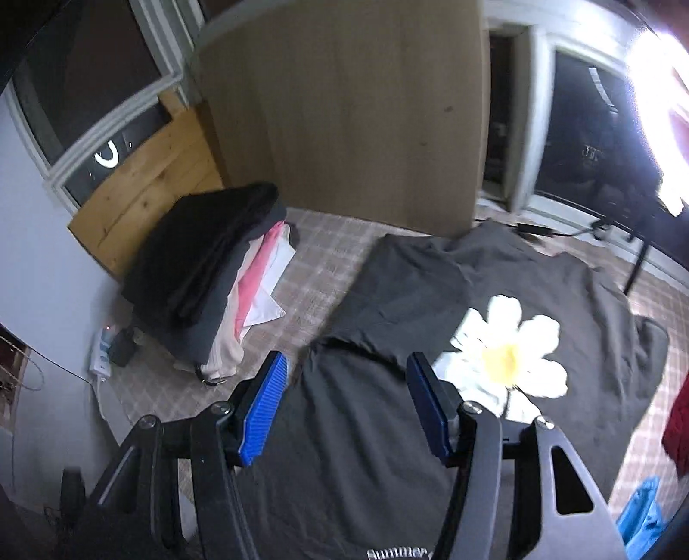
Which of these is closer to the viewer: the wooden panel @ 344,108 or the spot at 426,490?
The spot at 426,490
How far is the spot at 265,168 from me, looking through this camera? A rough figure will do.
Around 48 centimeters
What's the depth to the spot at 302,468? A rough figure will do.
Around 24 centimeters
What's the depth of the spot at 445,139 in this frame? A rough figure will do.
Around 28 centimeters
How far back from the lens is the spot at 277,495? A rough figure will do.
Around 23 centimeters
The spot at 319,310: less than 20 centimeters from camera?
No
